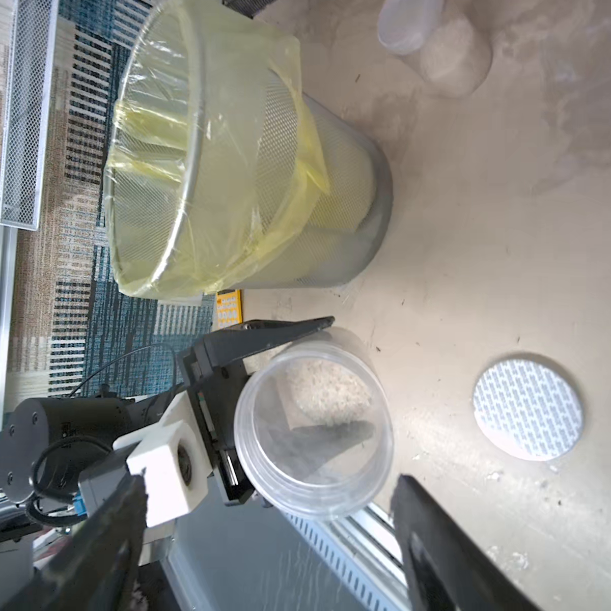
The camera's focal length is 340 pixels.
In the tool frame, what is the left/right and up/down move toward the smaller lidded jar at 448,57?
(1) 16.4 cm to the left and 13.6 cm up
(2) 16.4 cm to the right and 13.6 cm up
(3) 16.4 cm to the right and 13.6 cm down
(4) 16.4 cm to the left and 13.6 cm down
-> 2
how far from the round white patterned disc at 529,408 are the gripper tips right now
(1) 15.7 cm
(2) 32.3 cm
(3) 137.4 cm
(4) 66.7 cm
-> 2
How far does the TCP still need to travel forward to reach the level of the smaller lidded jar at 448,57?
(1) 49.4 cm
(2) 32.4 cm
(3) 21.2 cm
-> 2
